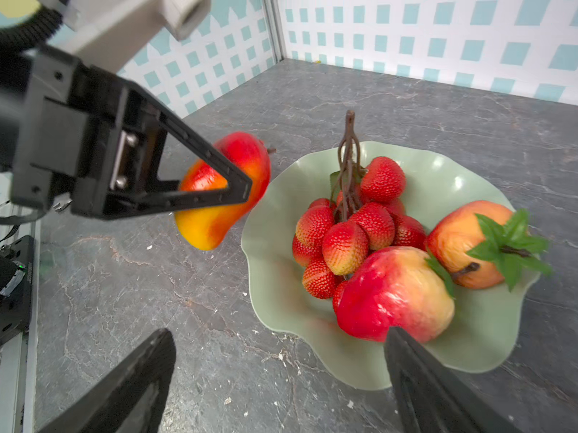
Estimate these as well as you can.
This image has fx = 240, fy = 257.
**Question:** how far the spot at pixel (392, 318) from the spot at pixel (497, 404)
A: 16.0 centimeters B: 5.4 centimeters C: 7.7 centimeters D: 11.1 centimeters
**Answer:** D

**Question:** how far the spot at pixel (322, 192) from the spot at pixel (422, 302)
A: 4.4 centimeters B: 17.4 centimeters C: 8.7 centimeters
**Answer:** B

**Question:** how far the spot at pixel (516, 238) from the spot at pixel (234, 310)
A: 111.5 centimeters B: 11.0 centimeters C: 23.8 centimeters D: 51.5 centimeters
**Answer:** C

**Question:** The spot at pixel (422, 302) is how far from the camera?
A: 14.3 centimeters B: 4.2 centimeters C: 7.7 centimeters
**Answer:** A

